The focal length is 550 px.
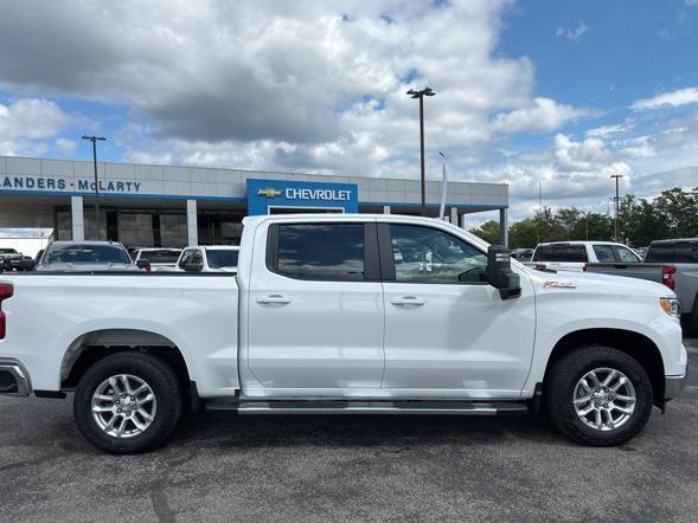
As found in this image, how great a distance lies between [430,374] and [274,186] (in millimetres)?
31947

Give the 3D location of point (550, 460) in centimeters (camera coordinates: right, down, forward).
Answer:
(155, 153, 424)

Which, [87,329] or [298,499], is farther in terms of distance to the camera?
[87,329]

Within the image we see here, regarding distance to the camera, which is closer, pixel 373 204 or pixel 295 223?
pixel 295 223

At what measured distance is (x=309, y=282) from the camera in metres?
4.38

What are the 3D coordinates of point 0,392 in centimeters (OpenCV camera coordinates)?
(-275, 103, 431)

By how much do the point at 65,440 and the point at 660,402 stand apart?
5.10 meters

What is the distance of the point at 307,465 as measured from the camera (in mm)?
4160

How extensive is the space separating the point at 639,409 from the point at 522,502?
1.54 m

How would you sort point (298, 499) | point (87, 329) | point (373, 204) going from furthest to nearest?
point (373, 204), point (87, 329), point (298, 499)

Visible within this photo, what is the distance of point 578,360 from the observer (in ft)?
14.6

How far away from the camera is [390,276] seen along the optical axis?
4.44 meters

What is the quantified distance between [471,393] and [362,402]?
0.88 m

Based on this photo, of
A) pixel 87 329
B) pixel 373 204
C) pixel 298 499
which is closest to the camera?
pixel 298 499

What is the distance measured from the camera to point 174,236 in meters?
43.7

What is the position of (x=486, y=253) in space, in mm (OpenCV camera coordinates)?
(1113, -62, 4486)

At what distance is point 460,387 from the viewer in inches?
173

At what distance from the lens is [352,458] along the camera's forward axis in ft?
14.1

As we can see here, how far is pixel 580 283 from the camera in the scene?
14.7 feet

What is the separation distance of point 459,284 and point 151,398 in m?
2.62

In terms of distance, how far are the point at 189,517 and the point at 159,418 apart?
1130 millimetres

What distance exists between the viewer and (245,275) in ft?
14.4

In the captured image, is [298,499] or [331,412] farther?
[331,412]
